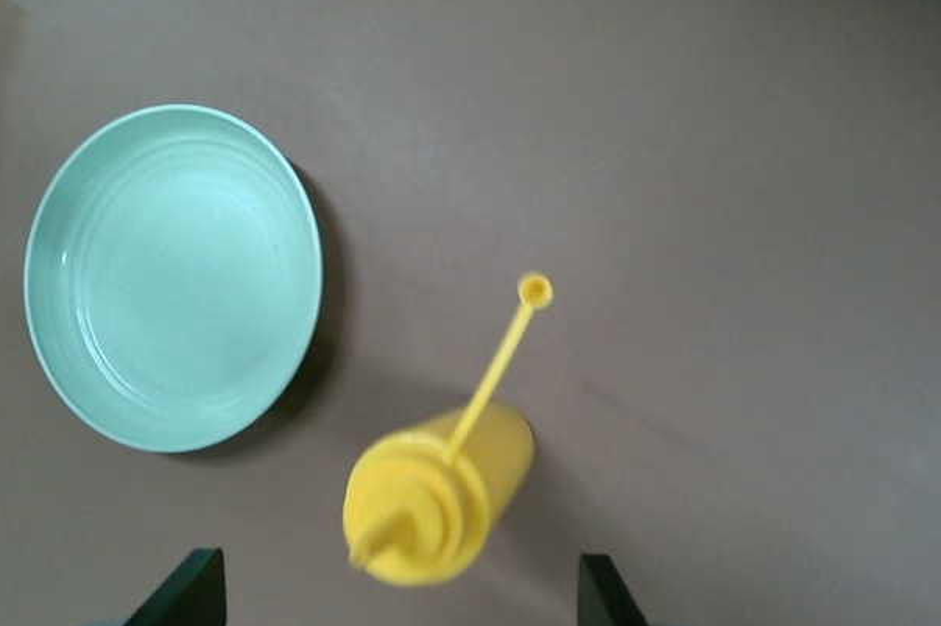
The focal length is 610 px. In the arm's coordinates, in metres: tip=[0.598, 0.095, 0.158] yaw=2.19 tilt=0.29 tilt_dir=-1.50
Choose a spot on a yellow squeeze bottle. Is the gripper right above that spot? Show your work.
Yellow squeeze bottle: at (430, 488)
Spot straight below the gripper: (419, 552)
Error right in the image ≈ 0.002 m
Error up in the image ≈ 0.018 m
Image right, in the arm's axes = (cos(yaw), sin(yaw)) = (cos(2.19), sin(2.19)) = (-0.580, 0.814)
Image up, in the arm's axes = (-sin(yaw), cos(yaw)) = (-0.814, -0.580)
Move = error right * image right + error up * image up = 0.002 * (-0.580, 0.814) + 0.018 * (-0.814, -0.580) = (-0.016, -0.009) m
Goal = tip + move = (0.598, 0.095) + (-0.016, -0.009) = (0.582, 0.086) m
Length of the move = sqrt((-0.016)^2 + (-0.009)^2) = 0.018 m
Lined up (within 0.02 m)? 0.018 < 0.02, so yes
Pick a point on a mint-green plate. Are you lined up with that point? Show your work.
Mint-green plate: at (173, 265)
Spot straight below the gripper: (419, 552)
Error right in the image ≈ -0.196 m
Error up in the image ≈ 0.119 m
Image right, in the arm's axes = (cos(yaw), sin(yaw)) = (cos(2.19), sin(2.19)) = (-0.580, 0.814)
Image up, in the arm's axes = (-sin(yaw), cos(yaw)) = (-0.814, -0.580)
Move = error right * image right + error up * image up = -0.196 * (-0.580, 0.814) + 0.119 * (-0.814, -0.580) = (0.017, -0.229) m
Goal = tip + move = (0.598, 0.095) + (0.017, -0.229) = (0.615, -0.134) m
Length of the move = sqrt(0.017^2 + (-0.229)^2) = 0.230 m
Lined up (within 0.02 m)? 0.230 >= 0.02, so no
